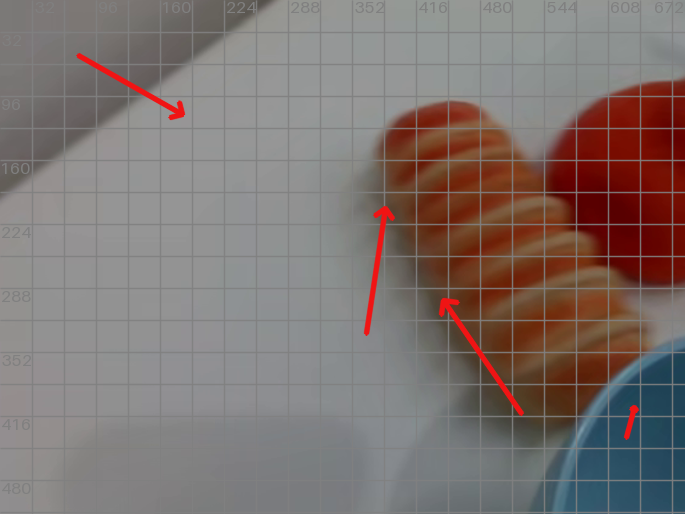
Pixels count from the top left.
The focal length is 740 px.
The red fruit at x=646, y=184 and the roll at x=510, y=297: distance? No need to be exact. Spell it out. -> Seventy-one millimetres.
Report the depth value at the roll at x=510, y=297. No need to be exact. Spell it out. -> Two hundred sixty-six millimetres.
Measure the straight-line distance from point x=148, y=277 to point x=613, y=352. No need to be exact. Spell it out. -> One hundred eighty-three millimetres.
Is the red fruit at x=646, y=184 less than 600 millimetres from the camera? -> Yes.
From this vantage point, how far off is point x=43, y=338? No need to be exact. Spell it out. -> Two hundred ninety-four millimetres.
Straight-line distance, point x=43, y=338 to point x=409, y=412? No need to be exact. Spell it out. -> One hundred forty-seven millimetres.
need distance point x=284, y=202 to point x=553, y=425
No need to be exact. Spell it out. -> One hundred forty-seven millimetres.
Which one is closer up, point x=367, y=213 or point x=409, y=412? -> Point x=409, y=412.
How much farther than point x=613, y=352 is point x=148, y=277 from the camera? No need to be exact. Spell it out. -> Fifty-six millimetres.
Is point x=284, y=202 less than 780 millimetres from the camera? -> Yes.
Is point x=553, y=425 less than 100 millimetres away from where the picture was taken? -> No.
